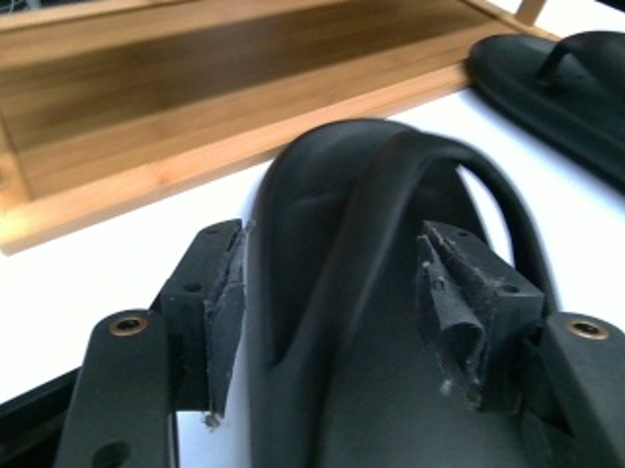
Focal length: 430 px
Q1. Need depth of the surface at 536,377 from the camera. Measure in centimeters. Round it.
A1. About 7 centimeters from the camera.

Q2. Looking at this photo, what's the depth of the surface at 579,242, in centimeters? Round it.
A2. It's about 24 centimeters away.

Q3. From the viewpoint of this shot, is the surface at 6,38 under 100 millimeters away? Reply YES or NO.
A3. NO.

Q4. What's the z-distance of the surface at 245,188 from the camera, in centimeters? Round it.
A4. Somewhere near 24 centimeters.

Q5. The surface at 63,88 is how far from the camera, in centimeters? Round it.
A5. I'd say 27 centimeters.

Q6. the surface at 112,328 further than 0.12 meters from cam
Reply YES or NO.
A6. NO.

